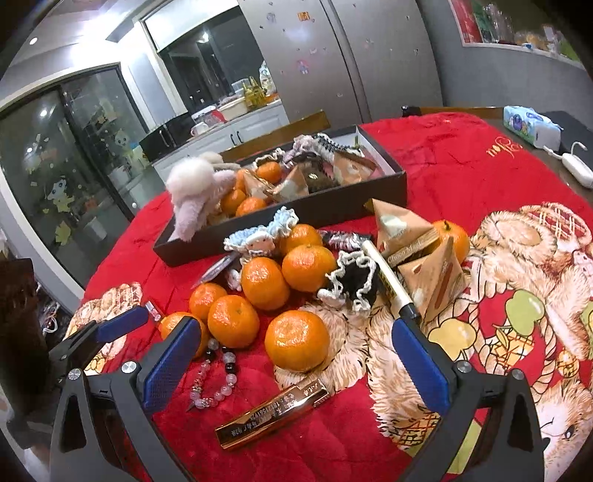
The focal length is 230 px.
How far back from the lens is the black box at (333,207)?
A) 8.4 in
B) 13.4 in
A
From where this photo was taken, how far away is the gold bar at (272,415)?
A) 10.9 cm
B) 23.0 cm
A
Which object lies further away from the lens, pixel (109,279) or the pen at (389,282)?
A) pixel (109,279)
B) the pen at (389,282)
A
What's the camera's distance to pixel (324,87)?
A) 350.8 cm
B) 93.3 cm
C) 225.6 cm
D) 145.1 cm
B
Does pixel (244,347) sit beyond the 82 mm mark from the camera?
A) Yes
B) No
A
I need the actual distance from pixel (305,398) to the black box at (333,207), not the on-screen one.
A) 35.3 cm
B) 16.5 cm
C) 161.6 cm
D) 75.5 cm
B
